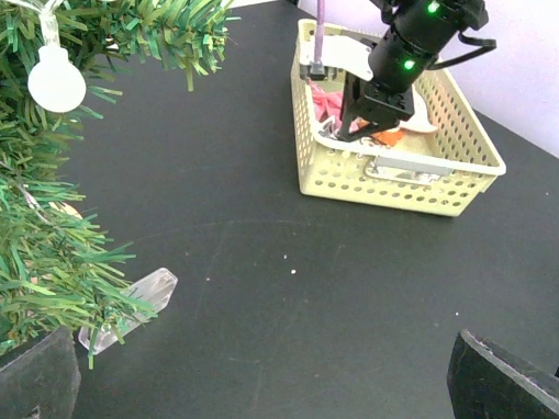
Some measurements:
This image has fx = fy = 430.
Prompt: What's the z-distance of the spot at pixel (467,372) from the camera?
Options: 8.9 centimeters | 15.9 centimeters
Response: 8.9 centimeters

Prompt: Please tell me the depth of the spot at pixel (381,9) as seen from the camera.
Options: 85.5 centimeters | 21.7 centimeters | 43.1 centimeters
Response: 43.1 centimeters

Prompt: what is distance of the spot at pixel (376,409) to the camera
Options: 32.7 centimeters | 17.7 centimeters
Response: 32.7 centimeters

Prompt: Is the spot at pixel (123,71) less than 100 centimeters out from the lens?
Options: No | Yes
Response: Yes

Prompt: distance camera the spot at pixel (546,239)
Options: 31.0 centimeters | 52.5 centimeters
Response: 52.5 centimeters

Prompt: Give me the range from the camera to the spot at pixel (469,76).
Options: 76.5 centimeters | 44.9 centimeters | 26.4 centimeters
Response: 76.5 centimeters

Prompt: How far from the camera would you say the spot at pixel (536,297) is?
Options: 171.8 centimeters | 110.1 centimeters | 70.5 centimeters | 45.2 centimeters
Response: 45.2 centimeters

